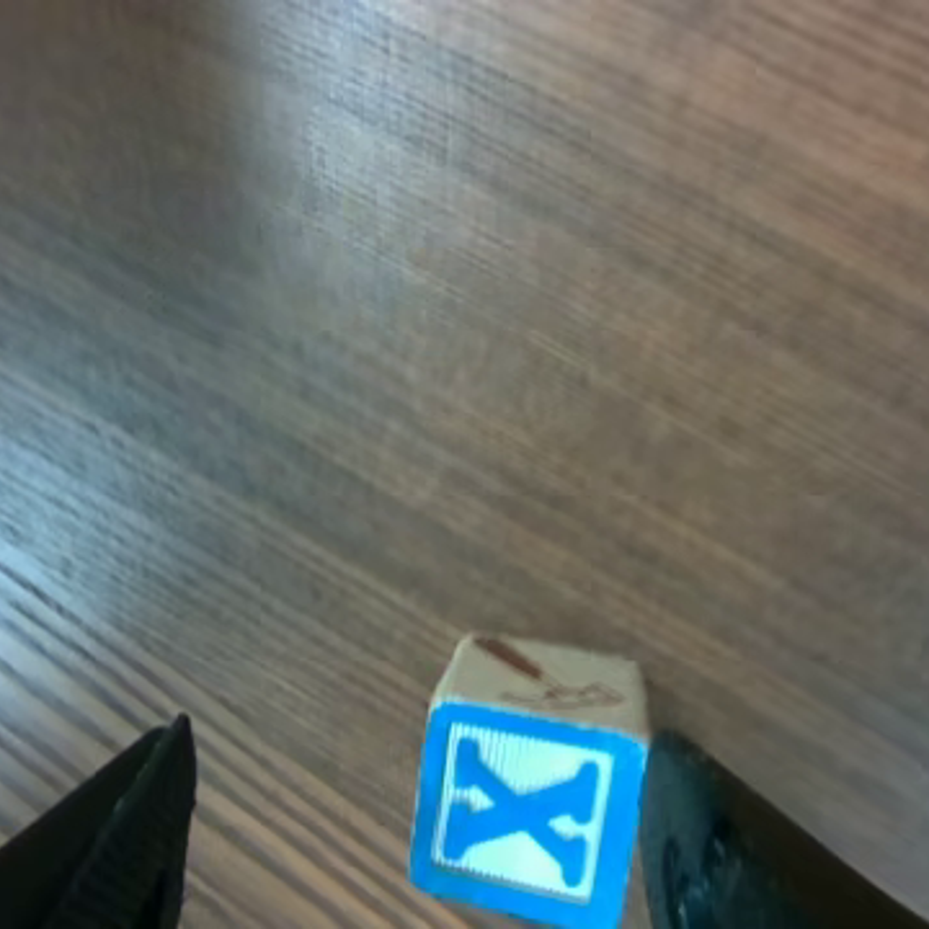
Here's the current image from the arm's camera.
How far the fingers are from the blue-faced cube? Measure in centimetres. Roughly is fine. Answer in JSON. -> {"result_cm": 2}
